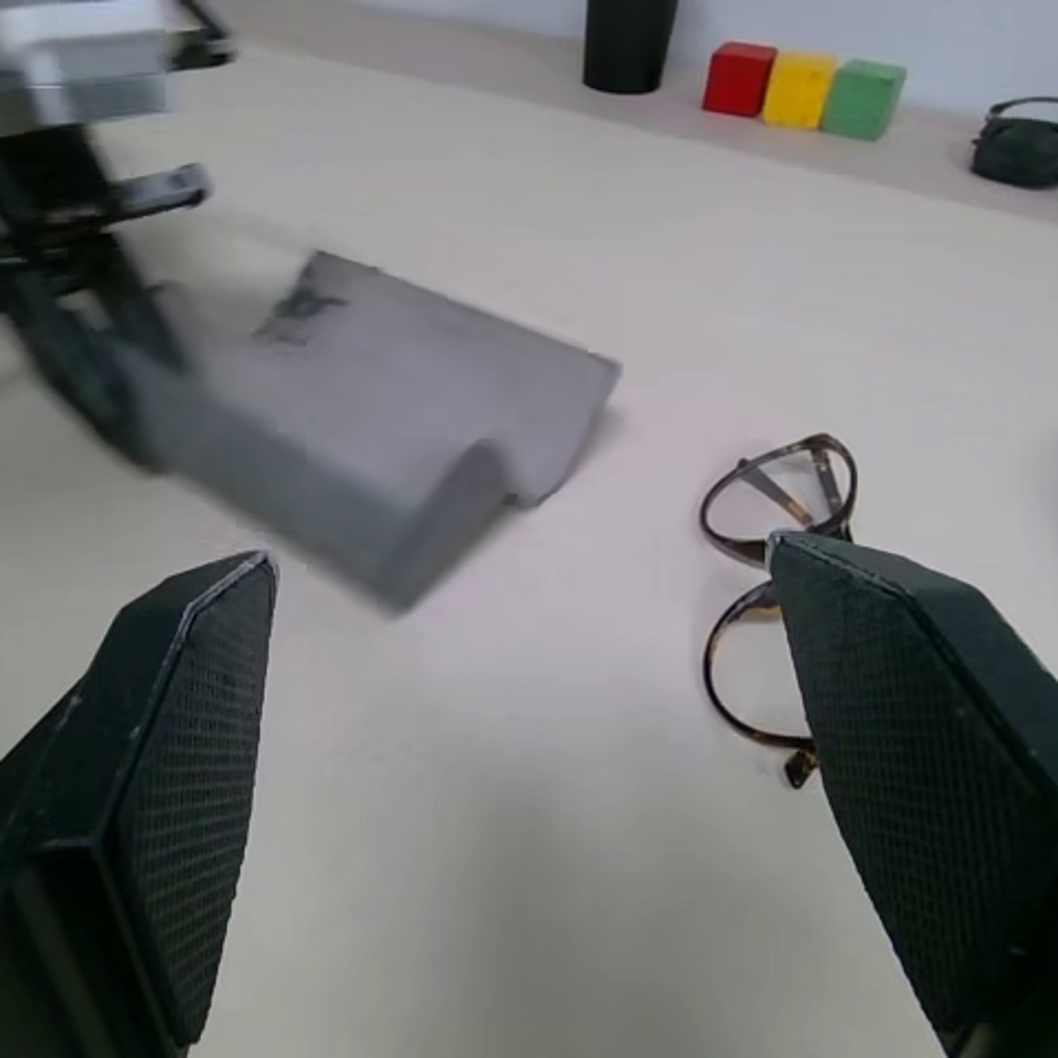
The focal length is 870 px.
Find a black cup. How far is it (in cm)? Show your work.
Position in the image: (631, 31)
Edge pixels: (587, 47), (668, 47)
Size in the image = 668 - 587 = 81 px
True size ~ 6.2 cm
Depth = focal length * true size / size in the image = 870 * 6.2 / 81 = 66.6 cm
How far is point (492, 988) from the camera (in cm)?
16.9
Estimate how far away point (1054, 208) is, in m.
0.515
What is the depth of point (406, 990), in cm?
17.1
